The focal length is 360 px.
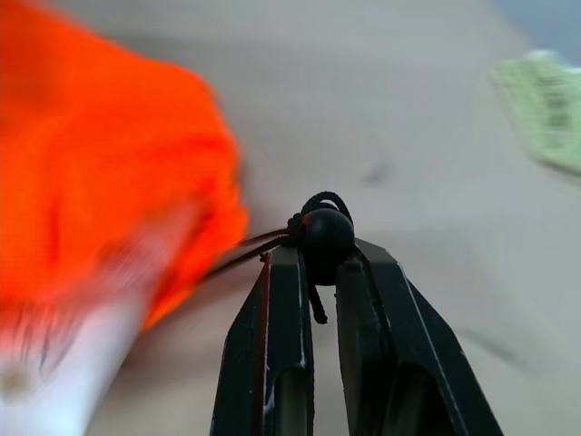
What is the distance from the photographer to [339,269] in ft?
0.268

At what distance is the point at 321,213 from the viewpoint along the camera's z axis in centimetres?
9.6

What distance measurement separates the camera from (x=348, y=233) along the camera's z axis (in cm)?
9.5

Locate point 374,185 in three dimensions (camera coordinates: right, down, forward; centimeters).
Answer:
(6.4, -2.3, 25.8)

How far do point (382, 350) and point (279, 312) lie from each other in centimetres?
1.9

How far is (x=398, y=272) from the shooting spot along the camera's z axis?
0.076m

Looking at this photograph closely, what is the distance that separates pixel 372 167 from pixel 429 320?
0.698 feet

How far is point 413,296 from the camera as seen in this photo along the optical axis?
0.230ft

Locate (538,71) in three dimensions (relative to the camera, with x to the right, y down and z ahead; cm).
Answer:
(27.0, -15.6, 37.5)

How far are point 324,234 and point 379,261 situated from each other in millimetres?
17

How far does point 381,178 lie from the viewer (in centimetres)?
26.3

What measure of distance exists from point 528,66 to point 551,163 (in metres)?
0.125

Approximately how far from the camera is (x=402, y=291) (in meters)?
0.071

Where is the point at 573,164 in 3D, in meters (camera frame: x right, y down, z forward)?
(0.263, -0.048, 0.322)

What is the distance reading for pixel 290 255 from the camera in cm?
8.8

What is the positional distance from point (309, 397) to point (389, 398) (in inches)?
0.57

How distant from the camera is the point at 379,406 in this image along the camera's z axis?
64 millimetres
